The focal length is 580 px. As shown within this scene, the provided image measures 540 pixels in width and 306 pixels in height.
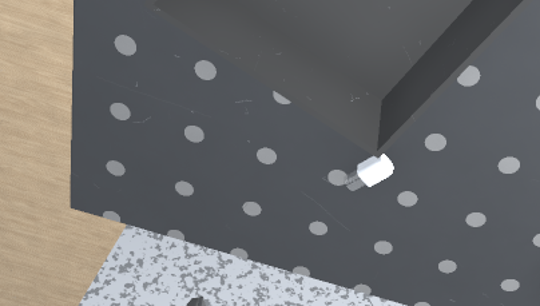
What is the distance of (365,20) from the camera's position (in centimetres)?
37.2

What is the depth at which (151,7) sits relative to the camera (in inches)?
12.97

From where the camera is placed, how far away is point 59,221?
1725mm

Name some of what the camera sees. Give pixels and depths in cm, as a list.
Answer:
- plug (369, 173): 42.8 cm

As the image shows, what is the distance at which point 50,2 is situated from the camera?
4.304 feet

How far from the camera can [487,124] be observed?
400mm

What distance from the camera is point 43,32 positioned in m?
1.362

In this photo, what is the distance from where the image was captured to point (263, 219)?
0.499 m

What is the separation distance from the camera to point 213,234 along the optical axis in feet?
1.710

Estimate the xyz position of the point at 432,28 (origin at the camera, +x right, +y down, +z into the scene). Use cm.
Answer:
(10.6, -8.1, 36.5)
